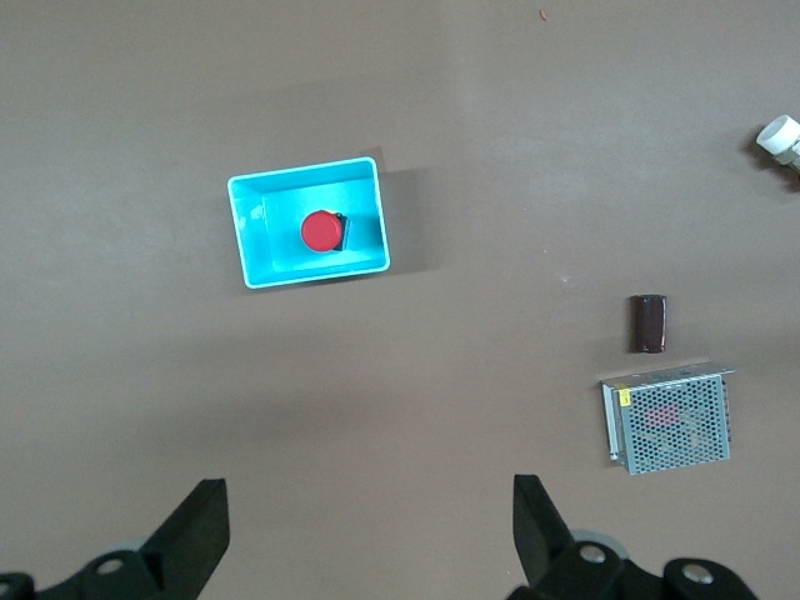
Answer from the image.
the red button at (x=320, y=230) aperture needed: 3.9 cm
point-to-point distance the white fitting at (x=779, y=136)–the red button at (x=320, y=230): 46.2 cm
